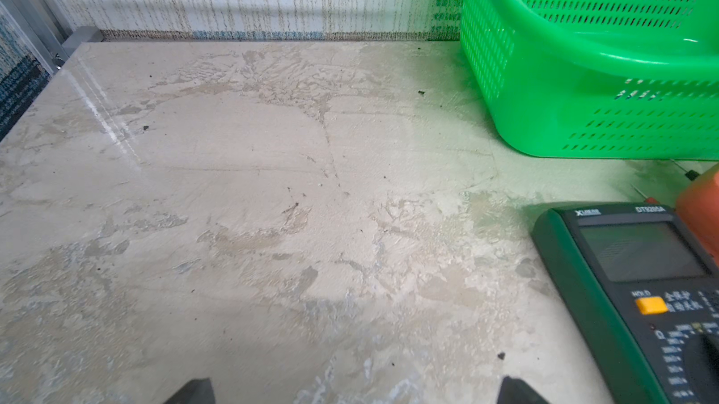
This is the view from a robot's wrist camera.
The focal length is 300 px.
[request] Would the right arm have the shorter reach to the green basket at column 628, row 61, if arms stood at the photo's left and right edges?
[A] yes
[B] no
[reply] A
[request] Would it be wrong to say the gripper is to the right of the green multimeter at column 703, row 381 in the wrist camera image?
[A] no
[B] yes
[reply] B
